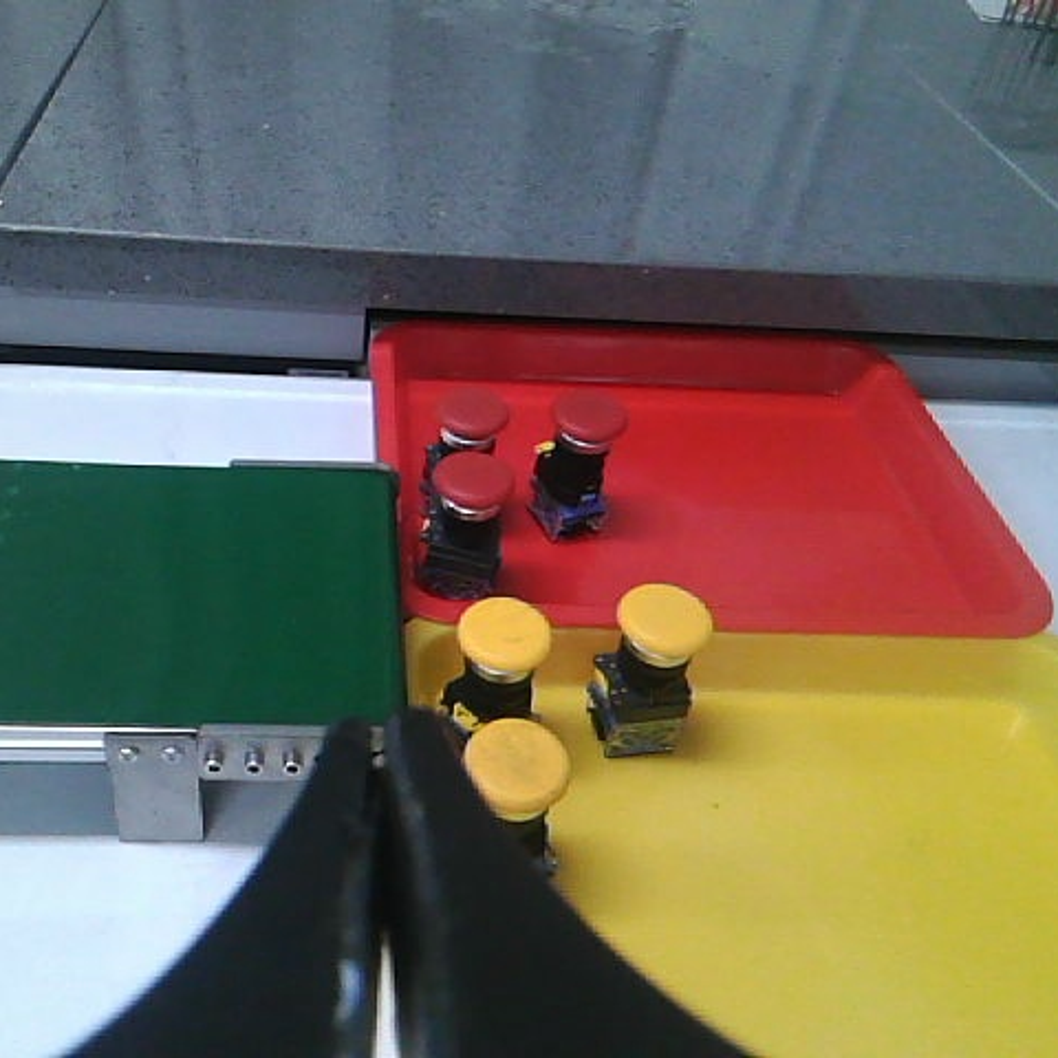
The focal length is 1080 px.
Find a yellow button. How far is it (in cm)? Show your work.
Pixel: (519, 761)
Endpoints: (497, 721), (542, 812)
Size in pixels = √((542 − 497)² + (812 − 721)²) = 102 px
True size ≈ 3.5 cm
Depth = focal length × true size / size in pixels = 1080 × 3.5 / 102 = 37.1 cm
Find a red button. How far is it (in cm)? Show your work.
Pixel: (468, 479)
Endpoints: (433, 476), (511, 487)
Size in pixels = √((511 − 433)² + (487 − 476)²) = 79 px
True size ≈ 3.6 cm
Depth = focal length × true size / size in pixels = 1080 × 3.6 / 79 = 49.2 cm
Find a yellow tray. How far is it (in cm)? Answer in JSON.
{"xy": [847, 871], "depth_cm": 44.0}
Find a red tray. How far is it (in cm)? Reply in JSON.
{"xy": [783, 479], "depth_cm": 62.7}
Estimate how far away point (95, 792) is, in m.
0.448
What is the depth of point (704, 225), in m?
0.663
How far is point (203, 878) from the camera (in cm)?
42.6
